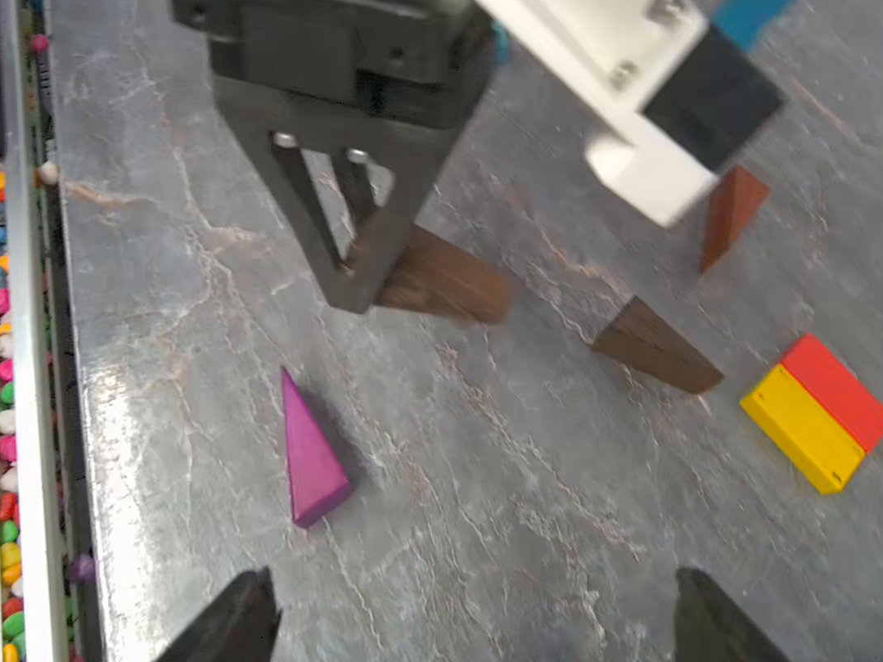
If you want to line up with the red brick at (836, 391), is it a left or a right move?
right
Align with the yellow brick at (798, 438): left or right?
right
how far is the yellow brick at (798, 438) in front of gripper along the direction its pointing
16.7 centimeters
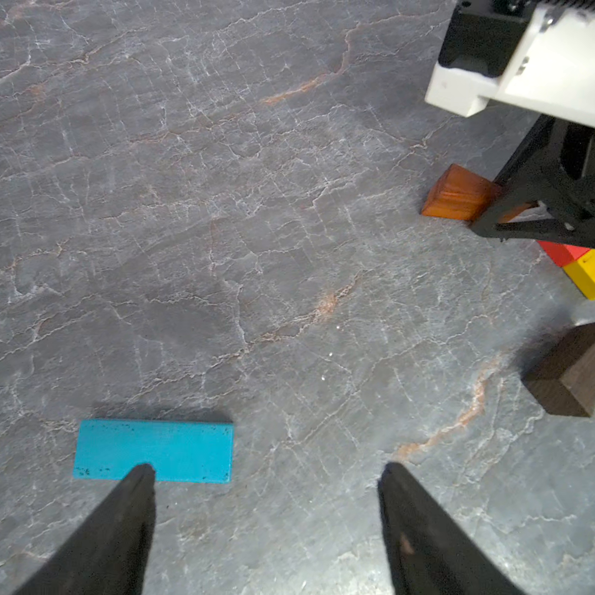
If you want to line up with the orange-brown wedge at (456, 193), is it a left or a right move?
right
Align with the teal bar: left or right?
left
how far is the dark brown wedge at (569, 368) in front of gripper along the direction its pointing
9.7 centimeters
